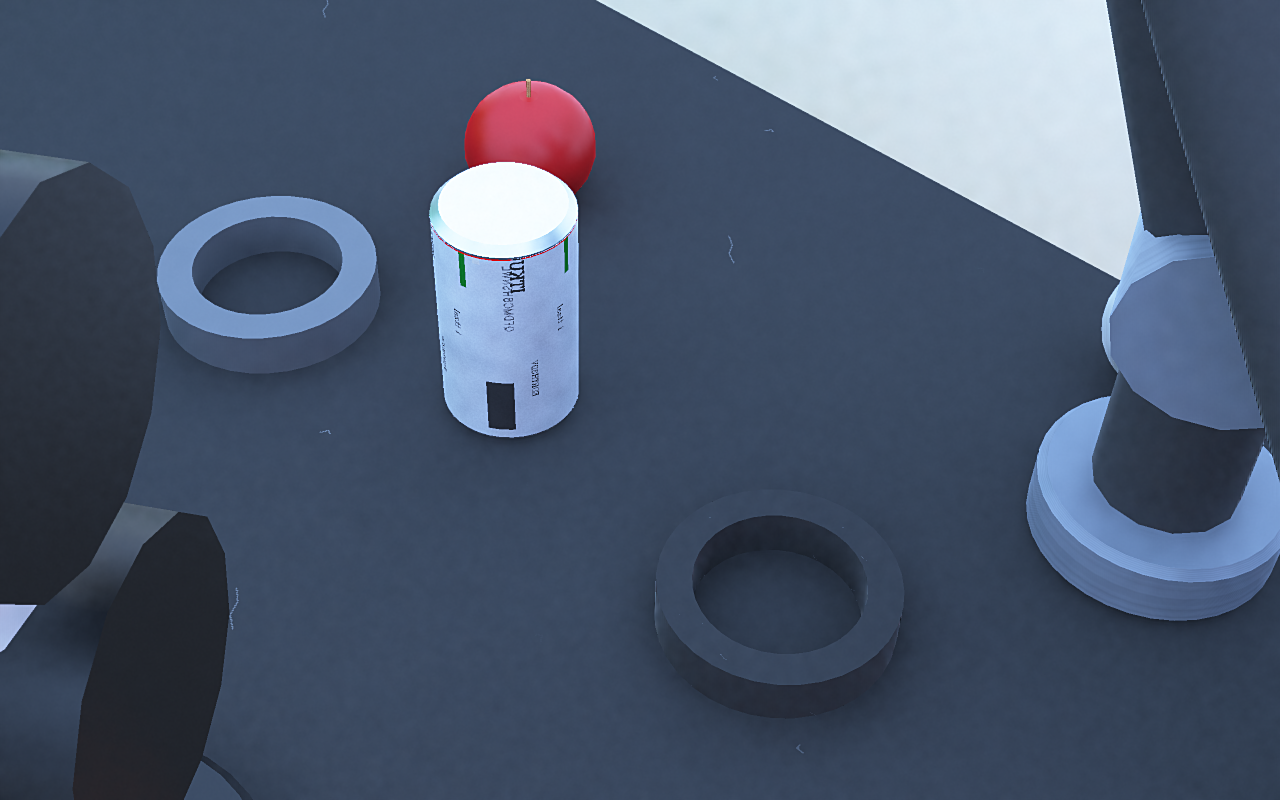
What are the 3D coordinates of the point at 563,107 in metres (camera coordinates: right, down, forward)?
(-0.041, -0.156, 0.921)

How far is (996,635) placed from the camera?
75.9cm

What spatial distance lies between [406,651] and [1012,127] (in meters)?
0.820

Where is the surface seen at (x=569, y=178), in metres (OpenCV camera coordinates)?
(-0.038, -0.118, 0.924)

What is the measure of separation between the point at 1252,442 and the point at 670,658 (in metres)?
0.261

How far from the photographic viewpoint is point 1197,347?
2.186 feet

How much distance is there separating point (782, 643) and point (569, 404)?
6.48 inches

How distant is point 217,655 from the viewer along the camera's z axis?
0.561 metres

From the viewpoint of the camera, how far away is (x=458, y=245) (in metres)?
0.752

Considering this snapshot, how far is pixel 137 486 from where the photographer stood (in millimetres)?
809

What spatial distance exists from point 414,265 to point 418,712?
285 millimetres

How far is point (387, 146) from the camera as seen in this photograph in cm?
99.4

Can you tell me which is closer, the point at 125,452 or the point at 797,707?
the point at 125,452

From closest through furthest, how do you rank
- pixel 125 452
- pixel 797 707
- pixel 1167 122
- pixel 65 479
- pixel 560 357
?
pixel 65 479, pixel 125 452, pixel 1167 122, pixel 797 707, pixel 560 357

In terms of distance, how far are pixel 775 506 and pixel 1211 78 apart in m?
0.293

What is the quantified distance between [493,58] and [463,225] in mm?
329

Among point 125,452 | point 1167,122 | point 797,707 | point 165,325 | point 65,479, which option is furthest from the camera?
point 165,325

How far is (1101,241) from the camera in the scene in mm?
1382

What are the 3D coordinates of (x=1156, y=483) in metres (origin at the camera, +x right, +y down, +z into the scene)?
(0.221, 0.036, 0.740)

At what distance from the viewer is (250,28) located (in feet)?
3.526

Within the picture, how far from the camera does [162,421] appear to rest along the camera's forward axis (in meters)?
0.838

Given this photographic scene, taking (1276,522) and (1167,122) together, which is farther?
(1276,522)

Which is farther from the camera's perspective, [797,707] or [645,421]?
[645,421]
